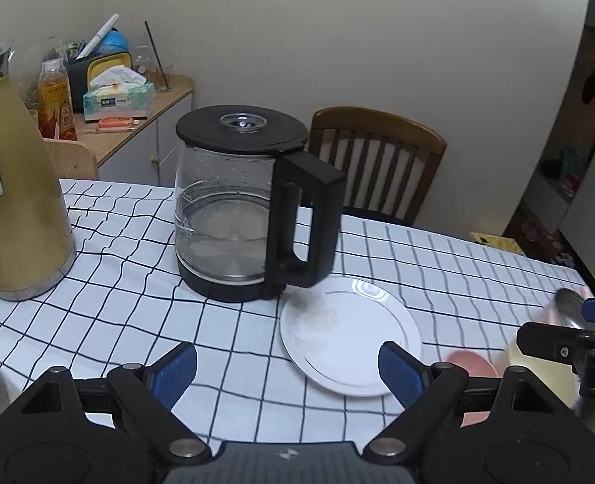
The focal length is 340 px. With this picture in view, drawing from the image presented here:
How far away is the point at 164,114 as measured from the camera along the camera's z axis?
0.811 m

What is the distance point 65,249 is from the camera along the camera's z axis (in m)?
0.346

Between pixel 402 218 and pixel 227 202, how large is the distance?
1.033m

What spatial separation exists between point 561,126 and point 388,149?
240.1 cm

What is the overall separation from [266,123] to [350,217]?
0.267 metres

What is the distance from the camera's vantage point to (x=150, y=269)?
384mm

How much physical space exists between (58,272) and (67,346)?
0.103 metres

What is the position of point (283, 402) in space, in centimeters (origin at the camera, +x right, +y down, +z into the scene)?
(-1.2, 14.5, 28.6)

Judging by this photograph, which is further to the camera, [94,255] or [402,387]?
[94,255]

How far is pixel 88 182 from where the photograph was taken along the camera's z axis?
0.511 metres

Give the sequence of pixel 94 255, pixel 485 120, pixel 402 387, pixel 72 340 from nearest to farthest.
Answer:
pixel 402 387 < pixel 72 340 < pixel 94 255 < pixel 485 120

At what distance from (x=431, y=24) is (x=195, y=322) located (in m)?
1.060

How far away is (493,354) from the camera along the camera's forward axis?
36.5 centimetres

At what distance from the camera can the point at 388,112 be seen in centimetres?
104.3

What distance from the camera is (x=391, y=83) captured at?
981 millimetres

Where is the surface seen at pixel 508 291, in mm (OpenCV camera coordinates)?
(341, 73, 471)

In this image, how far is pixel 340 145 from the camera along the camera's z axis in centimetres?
111.1

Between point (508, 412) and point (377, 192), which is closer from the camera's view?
point (508, 412)

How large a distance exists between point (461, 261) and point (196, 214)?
41.4cm

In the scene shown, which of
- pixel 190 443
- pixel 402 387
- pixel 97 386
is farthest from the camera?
pixel 402 387

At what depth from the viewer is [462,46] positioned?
87.6 centimetres

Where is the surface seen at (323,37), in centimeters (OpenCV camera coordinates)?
(8.3, -62.5, 90.6)

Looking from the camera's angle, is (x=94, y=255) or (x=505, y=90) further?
(x=505, y=90)
